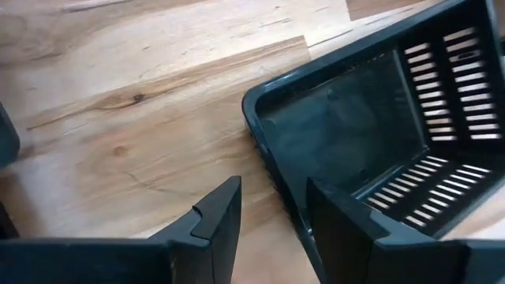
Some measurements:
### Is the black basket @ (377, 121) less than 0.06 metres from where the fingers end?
no

